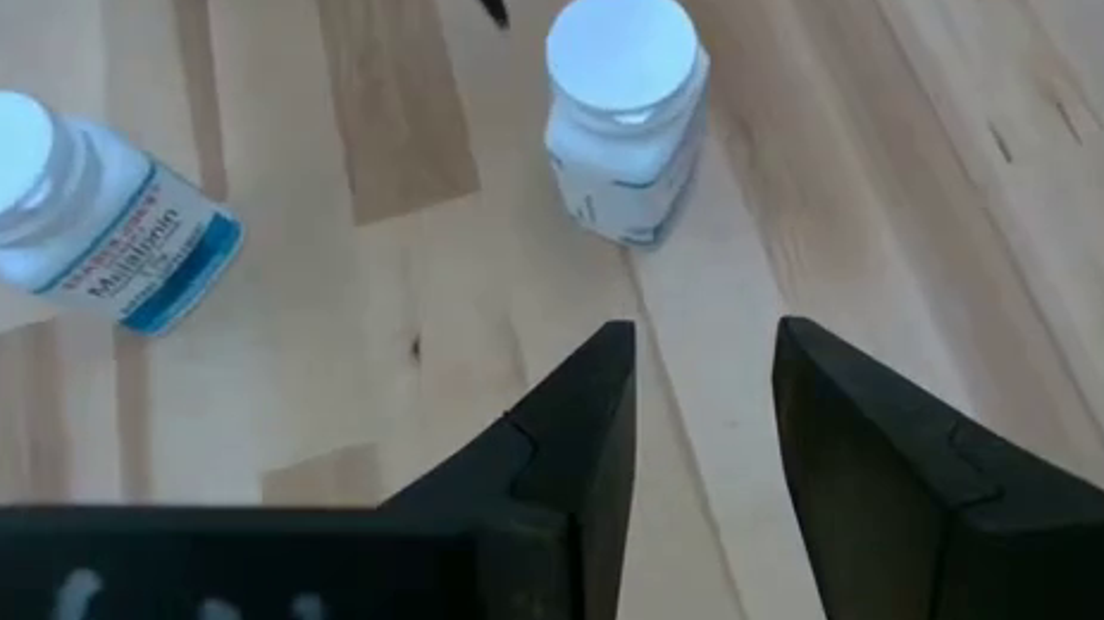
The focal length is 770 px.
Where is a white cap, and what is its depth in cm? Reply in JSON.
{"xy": [621, 41], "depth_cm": 19.8}
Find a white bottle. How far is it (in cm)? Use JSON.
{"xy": [77, 215], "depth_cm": 20.5}
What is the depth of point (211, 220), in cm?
25.1
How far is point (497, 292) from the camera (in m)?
0.261
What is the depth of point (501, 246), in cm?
26.7
